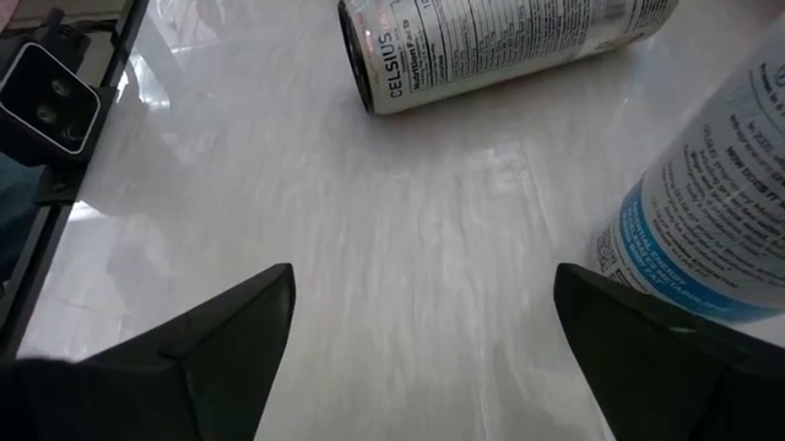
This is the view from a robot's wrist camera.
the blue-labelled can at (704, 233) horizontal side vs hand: right
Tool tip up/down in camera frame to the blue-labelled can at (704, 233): up
